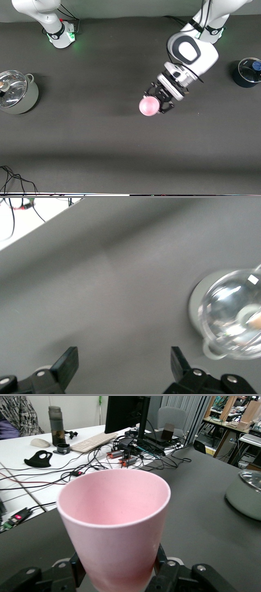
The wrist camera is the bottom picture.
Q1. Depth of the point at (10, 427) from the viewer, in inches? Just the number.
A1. 48.9

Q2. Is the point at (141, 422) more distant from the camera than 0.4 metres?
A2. Yes

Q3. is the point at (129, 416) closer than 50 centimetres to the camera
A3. No

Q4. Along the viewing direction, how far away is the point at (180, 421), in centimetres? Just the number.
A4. 216.3

